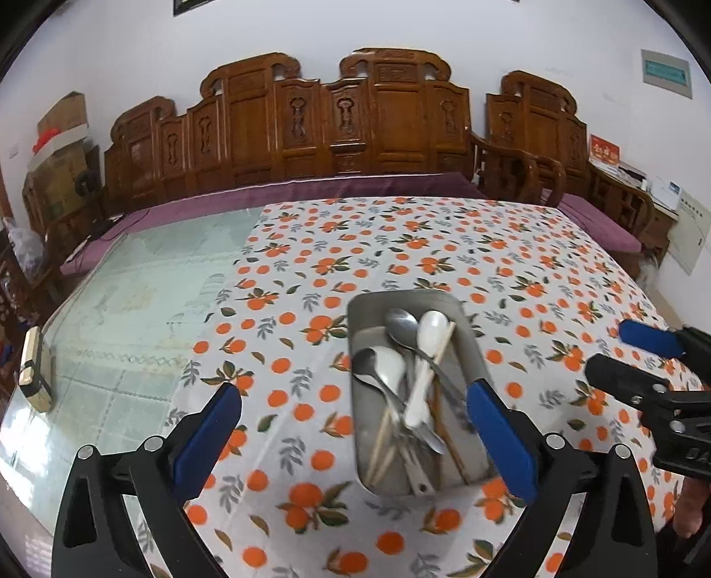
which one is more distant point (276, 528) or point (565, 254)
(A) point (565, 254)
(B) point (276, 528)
A
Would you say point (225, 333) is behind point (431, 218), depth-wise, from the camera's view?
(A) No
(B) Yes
A
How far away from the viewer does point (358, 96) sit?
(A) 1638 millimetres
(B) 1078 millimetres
B
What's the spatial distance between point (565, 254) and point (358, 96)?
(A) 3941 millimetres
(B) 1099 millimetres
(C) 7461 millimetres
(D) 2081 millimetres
B
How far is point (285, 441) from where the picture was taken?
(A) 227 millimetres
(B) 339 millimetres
A
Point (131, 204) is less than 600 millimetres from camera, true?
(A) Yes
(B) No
B
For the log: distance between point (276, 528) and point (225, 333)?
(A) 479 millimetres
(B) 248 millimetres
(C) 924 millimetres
B
